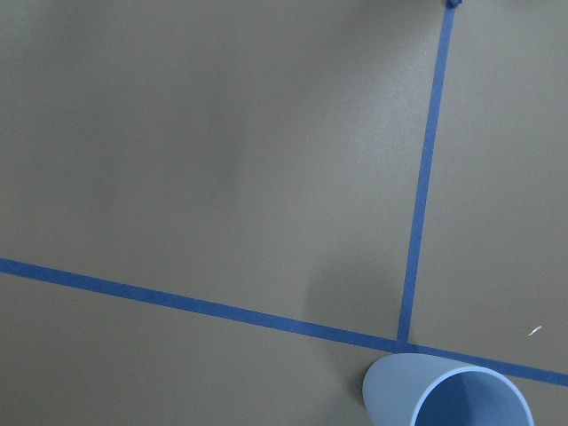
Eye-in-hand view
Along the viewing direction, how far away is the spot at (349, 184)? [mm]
Around 350 millimetres.
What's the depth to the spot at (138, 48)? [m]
Approximately 0.339 metres.
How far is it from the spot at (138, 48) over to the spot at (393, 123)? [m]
Looks like 0.225 metres.
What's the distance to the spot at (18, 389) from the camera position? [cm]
It's 29.3 centimetres away.
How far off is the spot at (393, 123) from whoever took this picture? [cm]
Maybe 36.4 centimetres.
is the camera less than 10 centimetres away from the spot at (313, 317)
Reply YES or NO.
NO.
